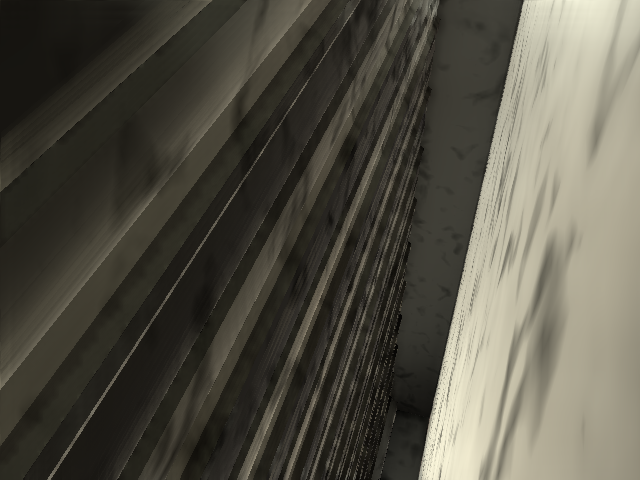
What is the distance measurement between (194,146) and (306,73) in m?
0.07

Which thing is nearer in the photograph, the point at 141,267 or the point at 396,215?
the point at 141,267

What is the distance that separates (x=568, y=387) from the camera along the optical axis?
0.07m

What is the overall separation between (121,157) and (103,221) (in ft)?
0.04

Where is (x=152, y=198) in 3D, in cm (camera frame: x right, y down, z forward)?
(-3.4, -0.8, 12.0)

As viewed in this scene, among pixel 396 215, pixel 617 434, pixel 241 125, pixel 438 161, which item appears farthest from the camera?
pixel 438 161

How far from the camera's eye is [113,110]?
0.10 meters

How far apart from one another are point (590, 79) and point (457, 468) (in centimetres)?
15.5

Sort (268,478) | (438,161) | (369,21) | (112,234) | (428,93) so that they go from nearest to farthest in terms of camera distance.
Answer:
(112,234) → (268,478) → (369,21) → (428,93) → (438,161)

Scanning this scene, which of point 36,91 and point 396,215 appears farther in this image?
point 396,215

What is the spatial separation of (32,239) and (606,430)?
0.249 feet

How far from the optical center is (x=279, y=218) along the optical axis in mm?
196

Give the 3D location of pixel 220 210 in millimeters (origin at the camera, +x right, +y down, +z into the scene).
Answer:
(-24, -7, 142)

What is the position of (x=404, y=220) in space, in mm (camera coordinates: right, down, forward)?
(92, -21, 640)

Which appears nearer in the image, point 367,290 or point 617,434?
point 617,434

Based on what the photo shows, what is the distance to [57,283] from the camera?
0.304 feet

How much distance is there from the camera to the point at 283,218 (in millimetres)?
201

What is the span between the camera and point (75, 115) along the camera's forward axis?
3.53 inches

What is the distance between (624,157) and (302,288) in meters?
0.19

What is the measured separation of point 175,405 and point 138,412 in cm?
1.9

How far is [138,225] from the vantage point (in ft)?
0.38

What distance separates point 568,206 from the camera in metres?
0.09

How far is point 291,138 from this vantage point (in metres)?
0.19
